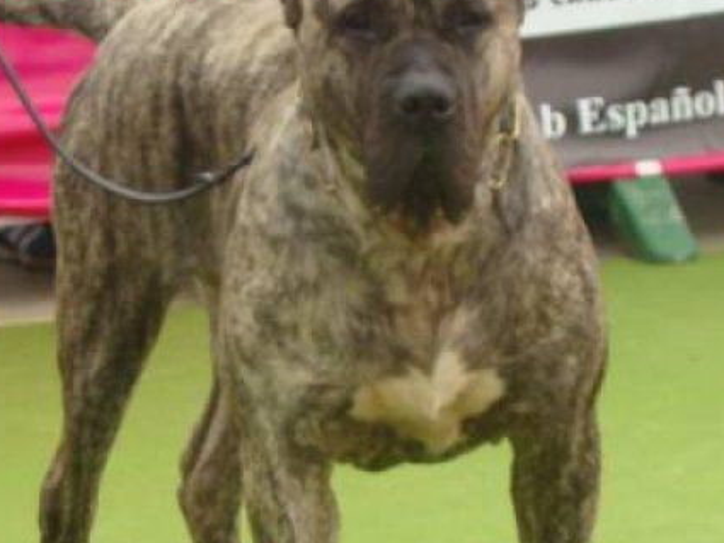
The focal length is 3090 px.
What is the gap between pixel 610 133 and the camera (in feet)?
28.9

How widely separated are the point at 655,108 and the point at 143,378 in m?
1.97

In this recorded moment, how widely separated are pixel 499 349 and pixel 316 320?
0.28 m

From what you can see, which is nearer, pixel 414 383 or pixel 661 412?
pixel 414 383

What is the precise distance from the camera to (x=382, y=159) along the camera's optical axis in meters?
4.39

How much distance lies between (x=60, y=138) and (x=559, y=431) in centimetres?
138

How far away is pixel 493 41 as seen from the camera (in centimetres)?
449

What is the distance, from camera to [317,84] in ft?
14.9

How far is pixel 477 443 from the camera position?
4747 millimetres

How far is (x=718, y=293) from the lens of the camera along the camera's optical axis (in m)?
8.26

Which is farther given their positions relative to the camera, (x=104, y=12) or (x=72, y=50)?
(x=72, y=50)

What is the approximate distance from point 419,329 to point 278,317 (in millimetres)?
220

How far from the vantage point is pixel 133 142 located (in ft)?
18.0

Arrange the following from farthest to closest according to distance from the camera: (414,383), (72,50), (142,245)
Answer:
(72,50) > (142,245) > (414,383)

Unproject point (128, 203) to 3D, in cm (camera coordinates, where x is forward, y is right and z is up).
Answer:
(545, -41, 12)

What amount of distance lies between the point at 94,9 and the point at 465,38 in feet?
5.10

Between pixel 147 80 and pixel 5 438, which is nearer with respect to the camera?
pixel 147 80

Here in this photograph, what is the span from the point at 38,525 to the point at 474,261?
184 centimetres

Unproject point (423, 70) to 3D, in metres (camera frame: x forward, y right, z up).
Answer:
(4.37, 0.09, 0.28)

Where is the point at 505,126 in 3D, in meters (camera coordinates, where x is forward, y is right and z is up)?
(4.58, 0.21, 0.21)

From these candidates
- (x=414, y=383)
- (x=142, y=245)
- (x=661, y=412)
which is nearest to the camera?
(x=414, y=383)

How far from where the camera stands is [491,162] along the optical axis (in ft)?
15.0

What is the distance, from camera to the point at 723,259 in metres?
8.66
